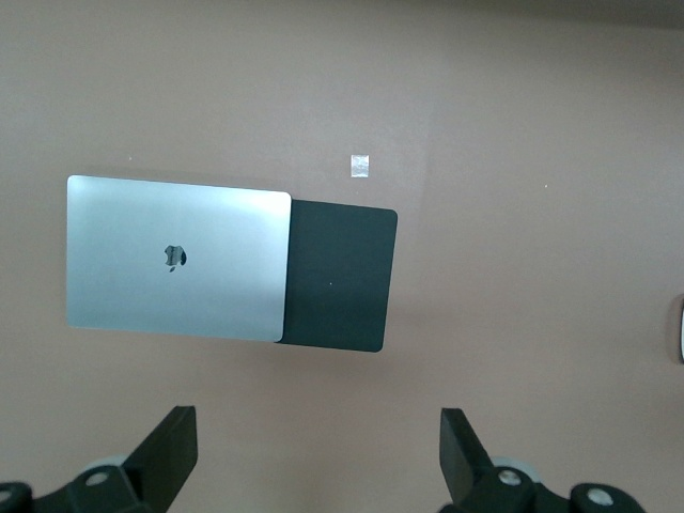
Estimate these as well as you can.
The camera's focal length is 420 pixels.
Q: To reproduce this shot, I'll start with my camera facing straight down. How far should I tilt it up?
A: approximately 7°
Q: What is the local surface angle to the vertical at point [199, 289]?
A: approximately 89°
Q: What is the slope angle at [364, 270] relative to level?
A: approximately 1°
